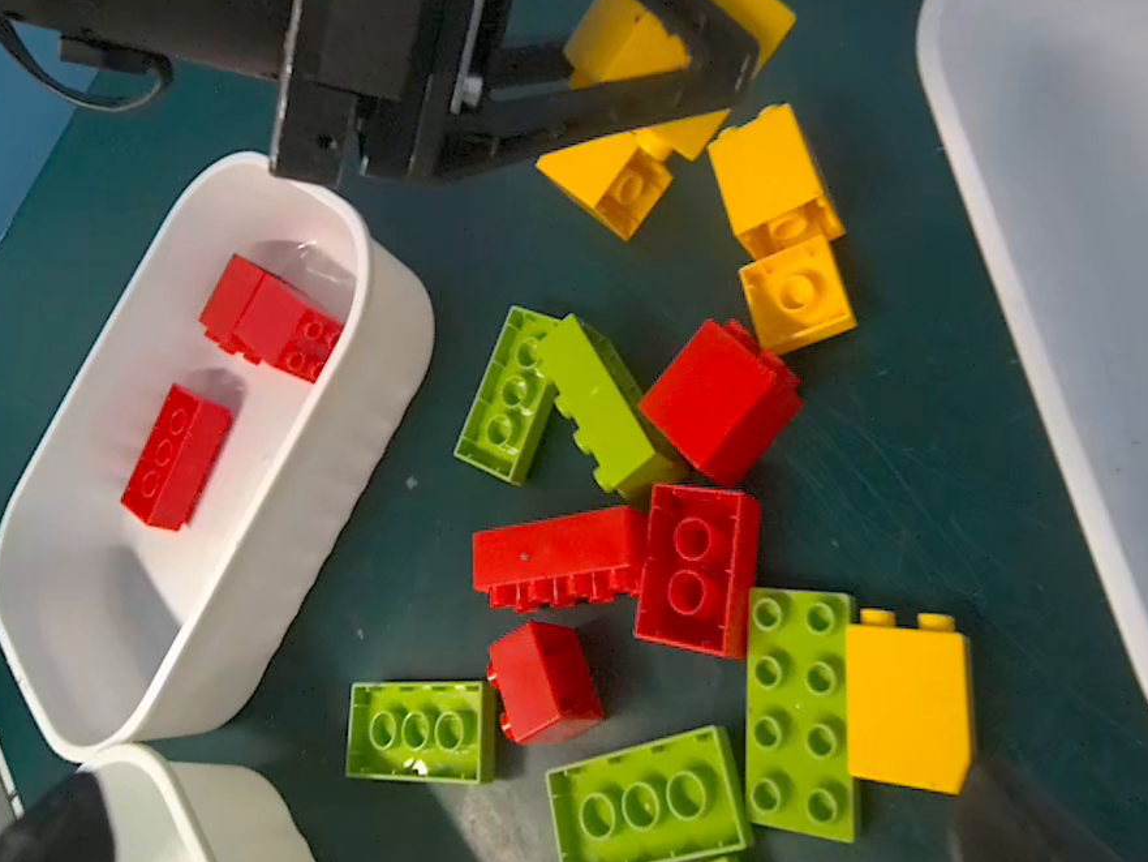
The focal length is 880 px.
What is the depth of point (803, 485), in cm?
29.6
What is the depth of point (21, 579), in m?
0.432
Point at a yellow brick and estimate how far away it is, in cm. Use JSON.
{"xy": [787, 284], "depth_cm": 31.0}
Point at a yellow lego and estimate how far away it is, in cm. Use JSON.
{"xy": [910, 697], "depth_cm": 24.6}
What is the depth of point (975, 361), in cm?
27.9
